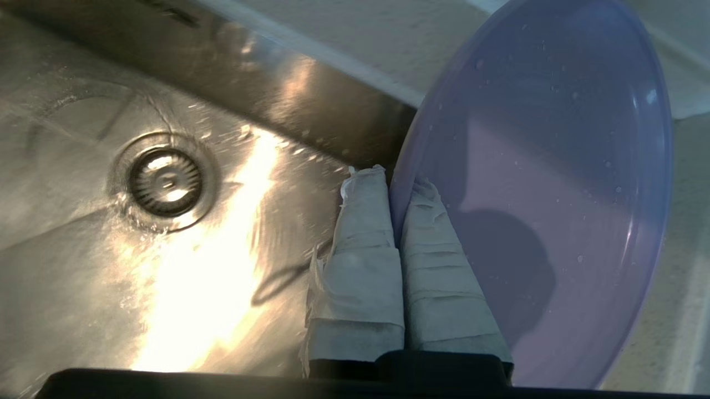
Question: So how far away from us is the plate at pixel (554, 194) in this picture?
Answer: Depth: 19.4 cm.

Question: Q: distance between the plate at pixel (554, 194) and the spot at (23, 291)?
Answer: Somewhere around 48.4 cm.

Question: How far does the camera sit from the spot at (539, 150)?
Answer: About 18.6 cm from the camera.

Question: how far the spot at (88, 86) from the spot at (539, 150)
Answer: Just about 45.3 cm.

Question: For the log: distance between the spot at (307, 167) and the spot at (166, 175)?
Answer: It comes to 16.0 cm.

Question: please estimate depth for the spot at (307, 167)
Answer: The camera is 44.1 cm from the spot at (307, 167).

